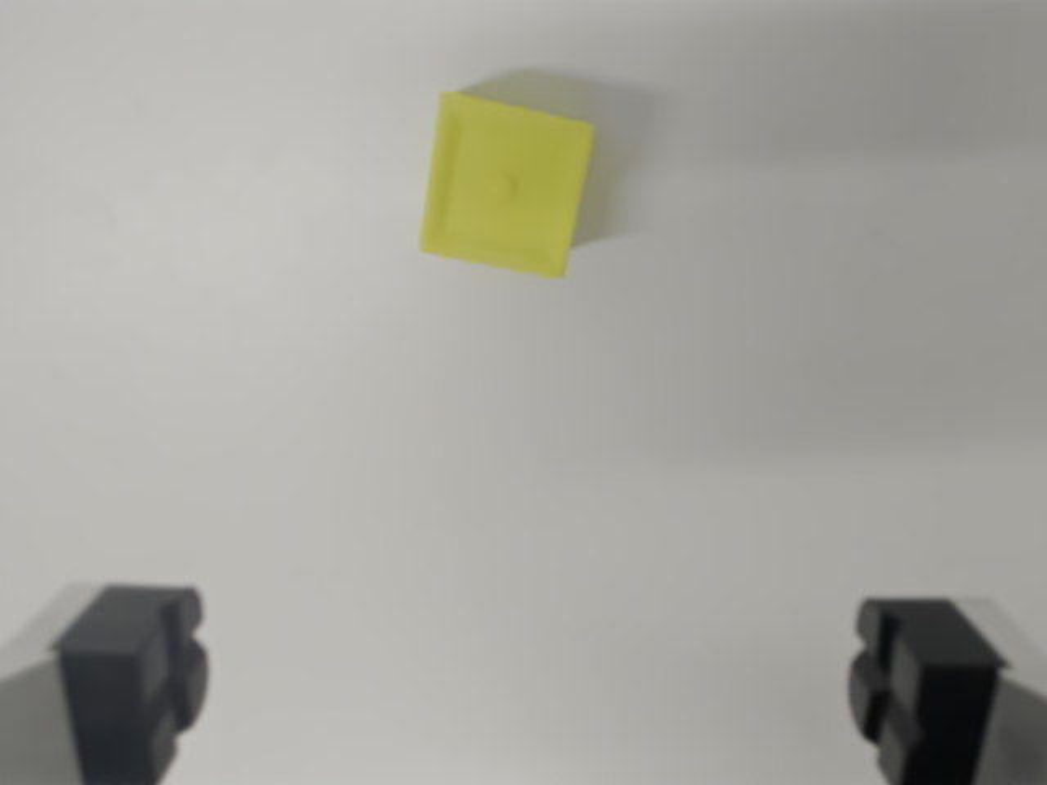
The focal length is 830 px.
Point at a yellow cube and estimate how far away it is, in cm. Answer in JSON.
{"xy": [511, 164], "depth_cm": 28.5}
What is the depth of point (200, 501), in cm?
38.5
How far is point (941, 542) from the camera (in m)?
0.40
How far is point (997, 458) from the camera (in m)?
0.38
